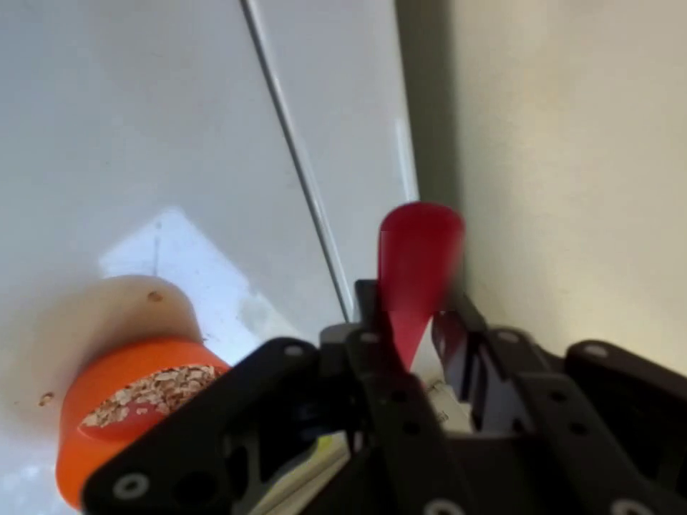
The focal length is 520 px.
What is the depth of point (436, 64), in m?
0.399
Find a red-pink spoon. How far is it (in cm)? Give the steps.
Position in the image: (421, 258)
Edge pixels: (377, 281), (448, 289)
Size in the image = sqrt((448 - 377)^2 + (289 - 281)^2) = 71 px
Actual size ≈ 2.0 cm
Depth = focal length * actual size / size in the image = 520 * 2.0 / 71 = 14.6 cm
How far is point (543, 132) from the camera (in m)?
0.344
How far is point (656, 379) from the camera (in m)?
0.109
